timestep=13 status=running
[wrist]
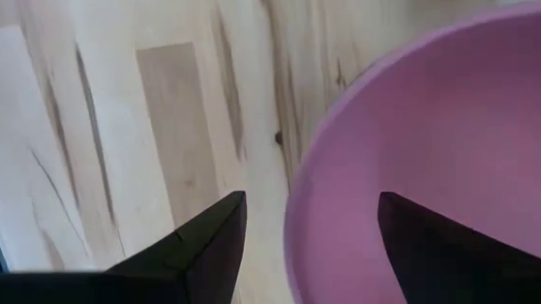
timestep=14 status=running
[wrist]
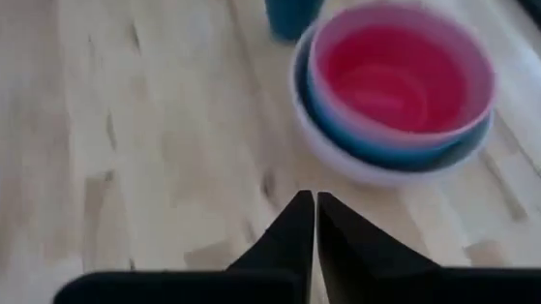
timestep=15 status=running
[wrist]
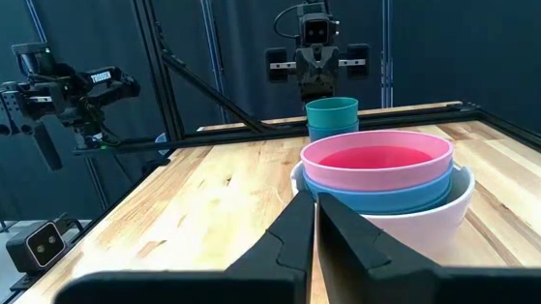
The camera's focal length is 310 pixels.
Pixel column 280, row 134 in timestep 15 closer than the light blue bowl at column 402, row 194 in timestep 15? Nope
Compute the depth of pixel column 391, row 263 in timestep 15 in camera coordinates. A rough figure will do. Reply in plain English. It's roughly 0.06 m from the lens.
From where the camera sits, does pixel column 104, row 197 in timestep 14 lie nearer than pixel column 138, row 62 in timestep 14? Yep
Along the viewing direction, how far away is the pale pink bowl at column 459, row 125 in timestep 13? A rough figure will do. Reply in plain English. Depth: 0.17 m.
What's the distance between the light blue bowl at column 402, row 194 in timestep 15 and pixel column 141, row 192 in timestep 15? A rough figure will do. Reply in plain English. It comes to 0.47 m.
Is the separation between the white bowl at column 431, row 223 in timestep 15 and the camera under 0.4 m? Yep
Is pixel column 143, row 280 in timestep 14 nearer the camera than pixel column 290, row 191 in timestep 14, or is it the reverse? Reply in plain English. Should be pixel column 143, row 280 in timestep 14.
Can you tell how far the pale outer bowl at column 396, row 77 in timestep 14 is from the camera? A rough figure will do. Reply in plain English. Close to 0.30 m.
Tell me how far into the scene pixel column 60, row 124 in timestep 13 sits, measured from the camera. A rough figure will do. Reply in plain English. It's 0.26 m away.
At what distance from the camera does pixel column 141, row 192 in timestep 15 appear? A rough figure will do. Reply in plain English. Estimated at 0.58 m.
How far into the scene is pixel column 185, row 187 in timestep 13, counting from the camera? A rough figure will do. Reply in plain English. About 0.24 m from the camera.
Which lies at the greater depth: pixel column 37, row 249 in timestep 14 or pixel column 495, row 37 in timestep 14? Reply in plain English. I think pixel column 495, row 37 in timestep 14.
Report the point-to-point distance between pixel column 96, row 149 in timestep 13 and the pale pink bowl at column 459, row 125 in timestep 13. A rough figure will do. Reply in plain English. It's about 0.26 m.
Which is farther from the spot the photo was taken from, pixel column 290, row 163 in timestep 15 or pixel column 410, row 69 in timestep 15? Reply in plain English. Pixel column 410, row 69 in timestep 15 is the more distant one.
